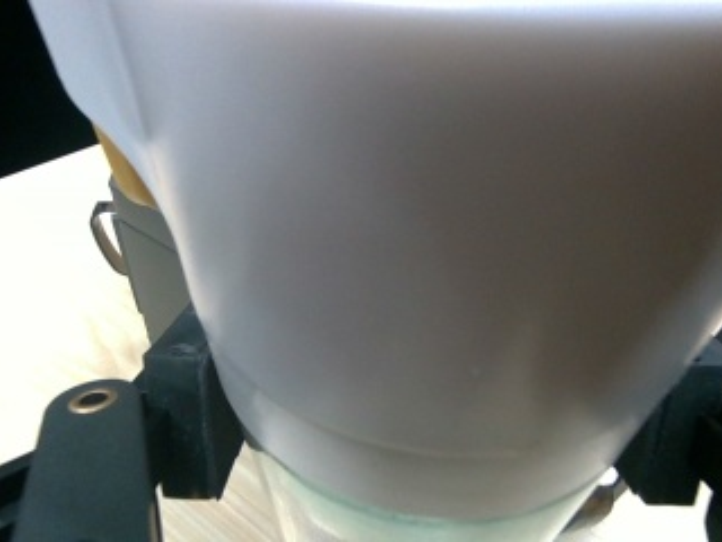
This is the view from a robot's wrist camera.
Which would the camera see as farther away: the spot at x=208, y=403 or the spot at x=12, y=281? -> The spot at x=12, y=281.
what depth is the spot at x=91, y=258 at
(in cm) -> 41.0 centimeters.
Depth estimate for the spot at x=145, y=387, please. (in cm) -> 7.4 centimeters.
